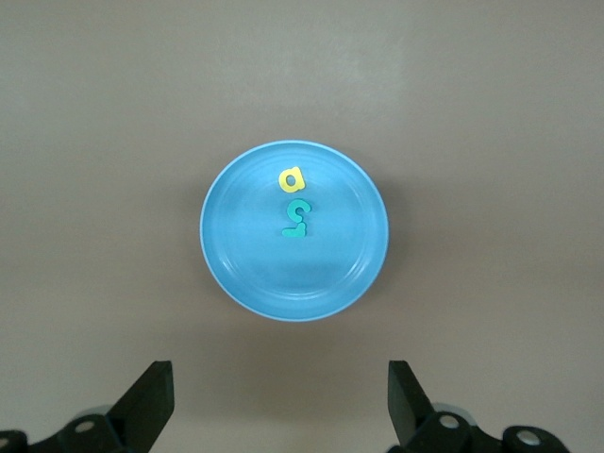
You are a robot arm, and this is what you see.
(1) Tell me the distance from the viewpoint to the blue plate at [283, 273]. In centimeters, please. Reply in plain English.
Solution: The camera is 41.3cm from the blue plate at [283, 273].
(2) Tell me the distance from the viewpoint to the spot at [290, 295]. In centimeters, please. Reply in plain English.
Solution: The camera is 41.6cm from the spot at [290, 295].
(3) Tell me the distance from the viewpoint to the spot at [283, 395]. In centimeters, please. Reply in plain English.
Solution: The camera is 46.9cm from the spot at [283, 395].
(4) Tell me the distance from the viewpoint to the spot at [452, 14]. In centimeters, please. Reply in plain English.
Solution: The camera is 34.4cm from the spot at [452, 14].
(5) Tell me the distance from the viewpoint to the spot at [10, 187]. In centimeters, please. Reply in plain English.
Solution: The camera is 40.4cm from the spot at [10, 187].
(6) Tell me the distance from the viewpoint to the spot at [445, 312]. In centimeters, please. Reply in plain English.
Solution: The camera is 43.0cm from the spot at [445, 312].
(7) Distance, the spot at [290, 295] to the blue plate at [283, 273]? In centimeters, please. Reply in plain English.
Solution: About 2.7cm, straight-line.
